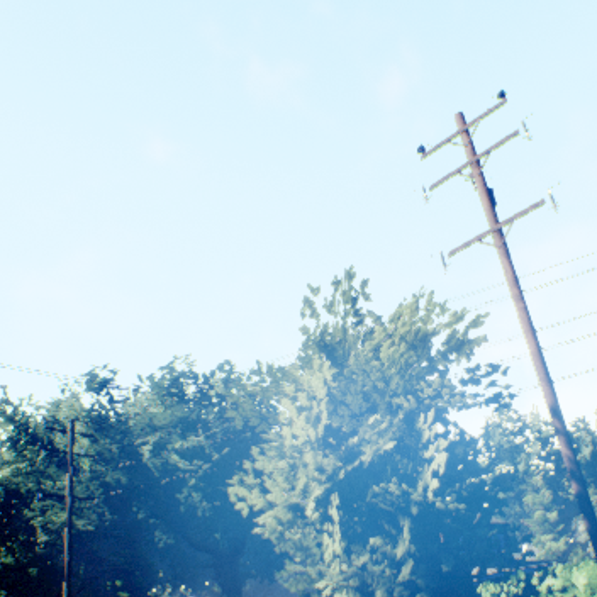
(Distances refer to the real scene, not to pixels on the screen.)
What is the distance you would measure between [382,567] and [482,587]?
65.8 ft

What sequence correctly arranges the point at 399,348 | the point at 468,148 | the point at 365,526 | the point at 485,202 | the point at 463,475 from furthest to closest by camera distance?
the point at 468,148 > the point at 485,202 > the point at 399,348 > the point at 463,475 > the point at 365,526

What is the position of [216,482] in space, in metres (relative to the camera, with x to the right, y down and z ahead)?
(-8.75, 20.45, 59.47)

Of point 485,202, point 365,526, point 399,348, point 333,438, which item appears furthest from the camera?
point 485,202

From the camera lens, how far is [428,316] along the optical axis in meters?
7.43

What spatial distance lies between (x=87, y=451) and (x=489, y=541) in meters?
64.4

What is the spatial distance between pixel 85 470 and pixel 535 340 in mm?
68501

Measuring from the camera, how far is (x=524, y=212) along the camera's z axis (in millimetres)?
9776

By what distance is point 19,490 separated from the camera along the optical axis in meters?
66.0

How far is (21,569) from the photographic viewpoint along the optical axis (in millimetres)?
66110

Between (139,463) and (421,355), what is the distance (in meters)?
67.7

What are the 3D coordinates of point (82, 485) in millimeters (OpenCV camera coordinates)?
(-23297, 21124, 62283)

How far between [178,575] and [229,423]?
24.8 metres

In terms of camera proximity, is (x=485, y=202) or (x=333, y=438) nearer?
(x=333, y=438)

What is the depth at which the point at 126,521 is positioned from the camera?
69.4 meters

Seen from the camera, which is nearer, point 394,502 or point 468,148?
point 394,502

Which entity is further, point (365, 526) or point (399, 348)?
point (399, 348)

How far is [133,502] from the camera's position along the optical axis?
64.5 m

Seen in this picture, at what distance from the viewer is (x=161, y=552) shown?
7190cm

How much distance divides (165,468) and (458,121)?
61.0 meters

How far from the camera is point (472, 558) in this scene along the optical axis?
5.68 m

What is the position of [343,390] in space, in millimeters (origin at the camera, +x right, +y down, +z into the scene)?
(630, 1269, 7204)

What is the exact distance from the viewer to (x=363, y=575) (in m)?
5.14
